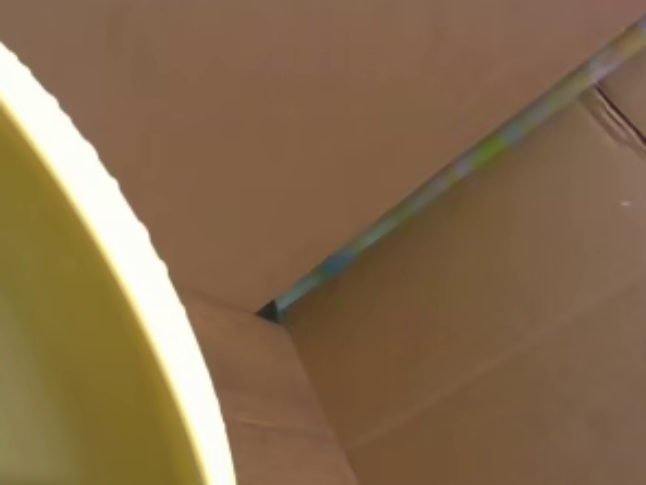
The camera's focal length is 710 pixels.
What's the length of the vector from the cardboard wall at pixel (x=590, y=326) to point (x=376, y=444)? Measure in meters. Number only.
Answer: 0.258
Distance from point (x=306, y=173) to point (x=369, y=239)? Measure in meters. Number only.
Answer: 0.186
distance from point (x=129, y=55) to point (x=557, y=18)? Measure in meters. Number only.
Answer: 0.409
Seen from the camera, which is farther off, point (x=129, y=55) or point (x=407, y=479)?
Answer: point (x=407, y=479)
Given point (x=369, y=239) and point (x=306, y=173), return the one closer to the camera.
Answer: point (x=306, y=173)
